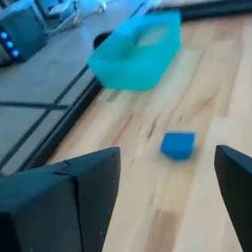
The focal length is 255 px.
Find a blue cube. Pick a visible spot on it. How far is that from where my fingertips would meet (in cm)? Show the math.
Where the fingertips would meet: pixel (166, 158), depth ≈ 11.0 cm
Blue cube: pixel (179, 144), depth ≈ 31.0 cm
Ahead = object depth - fingertip depth = 31.0 - 11.0 = 20.0 cm
Right of the fingertips ≈ 3.4 cm
Down from the fingertips ≈ 1.8 cm
Straight-line distance = √(ahead² + right² + down²) = √(20.0² + 3.4² + 1.8²) = 20.4 cm
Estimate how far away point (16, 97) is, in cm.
263.0
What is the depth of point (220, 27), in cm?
55.0
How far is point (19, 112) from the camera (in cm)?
236.7
